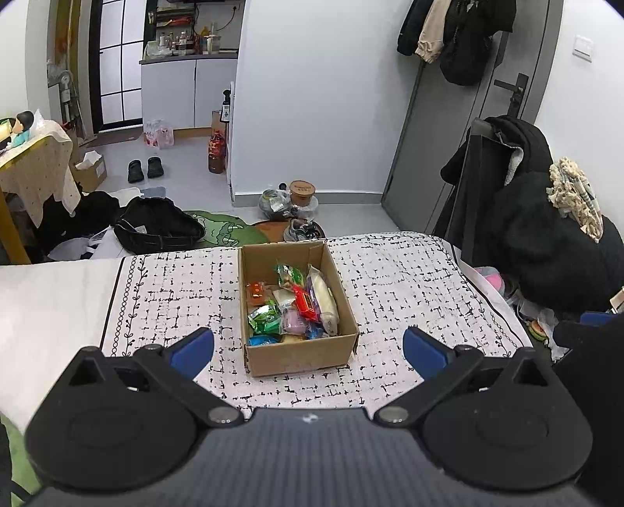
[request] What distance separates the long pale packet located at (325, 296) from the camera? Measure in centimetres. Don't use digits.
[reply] forty-seven centimetres
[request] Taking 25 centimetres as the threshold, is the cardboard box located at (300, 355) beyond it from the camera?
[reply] yes
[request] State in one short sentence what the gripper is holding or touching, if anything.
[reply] The gripper isn't holding or touching anything.
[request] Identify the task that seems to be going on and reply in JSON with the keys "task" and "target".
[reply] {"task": "picking or packing snacks", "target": "packaged snacks in an open box"}
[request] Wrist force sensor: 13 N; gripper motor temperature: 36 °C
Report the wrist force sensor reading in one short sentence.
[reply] The wrist force sensor reads 13 N.
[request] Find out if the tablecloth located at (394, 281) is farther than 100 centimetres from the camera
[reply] no
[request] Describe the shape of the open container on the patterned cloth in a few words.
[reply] Rectangular, open-topped box
